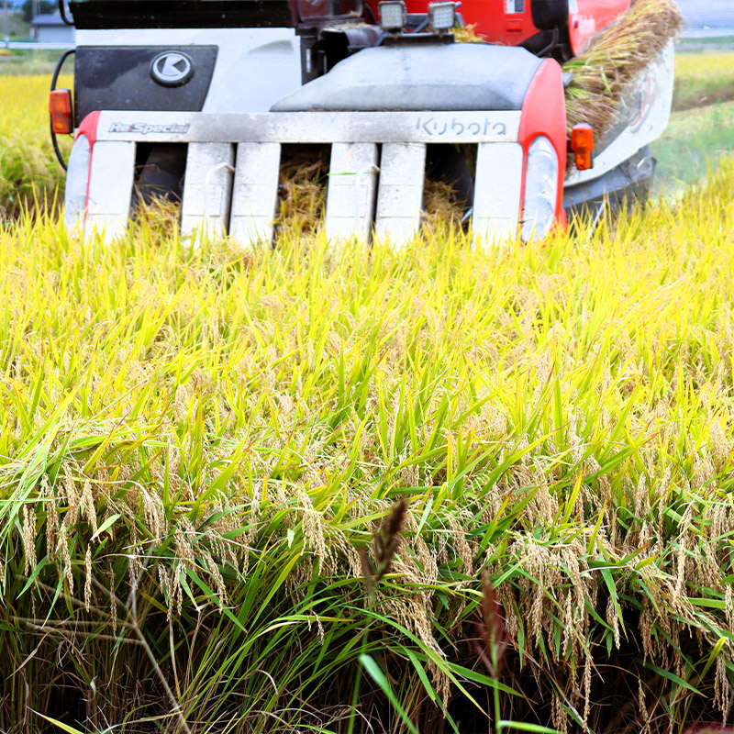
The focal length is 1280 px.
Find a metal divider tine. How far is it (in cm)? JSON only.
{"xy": [400, 191], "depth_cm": 419.7}
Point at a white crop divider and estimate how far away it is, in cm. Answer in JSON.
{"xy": [255, 193], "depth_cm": 426.5}
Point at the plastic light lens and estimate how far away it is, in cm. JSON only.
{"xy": [539, 190], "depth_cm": 415.8}
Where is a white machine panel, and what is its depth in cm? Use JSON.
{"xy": [232, 58], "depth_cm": 463.6}
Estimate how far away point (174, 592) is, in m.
2.645
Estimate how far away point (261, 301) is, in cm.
346.9
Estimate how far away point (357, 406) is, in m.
2.988
